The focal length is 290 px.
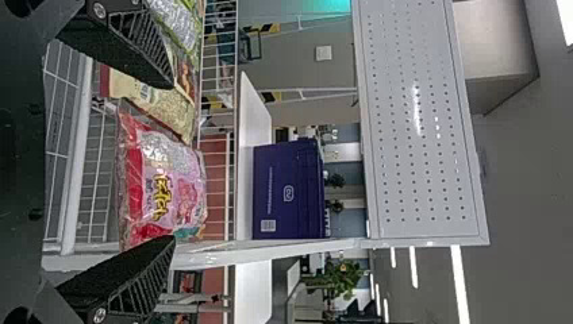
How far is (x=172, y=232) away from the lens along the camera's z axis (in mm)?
426

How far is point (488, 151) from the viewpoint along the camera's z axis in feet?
9.061

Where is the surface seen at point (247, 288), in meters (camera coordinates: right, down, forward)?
(-0.185, 0.551, 1.263)

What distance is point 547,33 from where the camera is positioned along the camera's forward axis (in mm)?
1977

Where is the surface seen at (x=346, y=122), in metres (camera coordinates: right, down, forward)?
(0.578, -0.401, 3.048)

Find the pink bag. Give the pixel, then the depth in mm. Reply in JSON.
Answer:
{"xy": [162, 188], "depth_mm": 387}

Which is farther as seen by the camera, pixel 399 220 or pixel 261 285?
pixel 261 285

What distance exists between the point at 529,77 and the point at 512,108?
0.342m

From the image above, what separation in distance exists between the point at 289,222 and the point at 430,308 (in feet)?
11.879

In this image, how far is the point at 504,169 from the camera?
2.525 m

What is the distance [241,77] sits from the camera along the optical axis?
4.567ft

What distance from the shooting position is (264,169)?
144.1 centimetres

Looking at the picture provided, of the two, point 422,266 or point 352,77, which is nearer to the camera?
point 352,77

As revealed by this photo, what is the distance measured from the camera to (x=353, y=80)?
2335 mm

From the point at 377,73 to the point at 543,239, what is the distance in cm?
234.7

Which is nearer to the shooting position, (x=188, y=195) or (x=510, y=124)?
(x=188, y=195)

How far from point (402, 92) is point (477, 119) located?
9.613 feet

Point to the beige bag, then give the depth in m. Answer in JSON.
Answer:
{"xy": [154, 101], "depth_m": 0.408}

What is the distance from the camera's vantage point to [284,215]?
134.8cm
